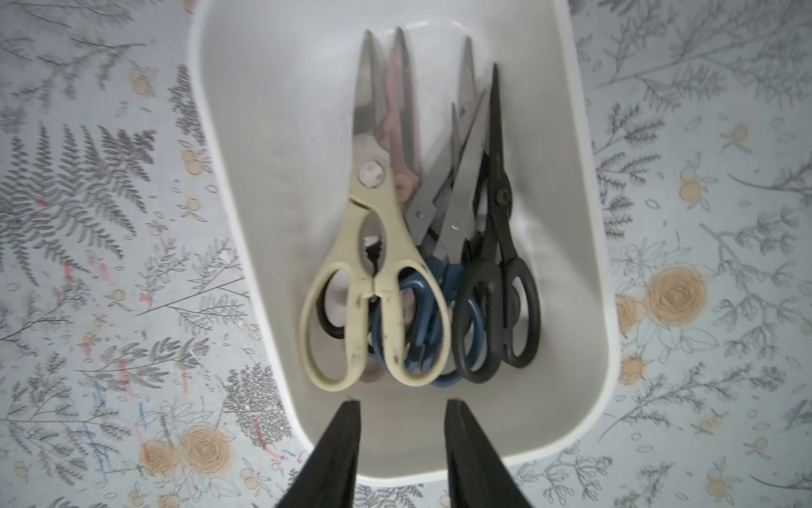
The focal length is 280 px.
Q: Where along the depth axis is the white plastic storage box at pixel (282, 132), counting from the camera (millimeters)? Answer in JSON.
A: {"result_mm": 188}
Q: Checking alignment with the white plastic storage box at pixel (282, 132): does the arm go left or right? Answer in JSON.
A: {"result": "left"}
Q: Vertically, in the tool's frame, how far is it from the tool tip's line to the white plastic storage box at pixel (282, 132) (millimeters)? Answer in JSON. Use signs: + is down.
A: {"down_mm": -71}
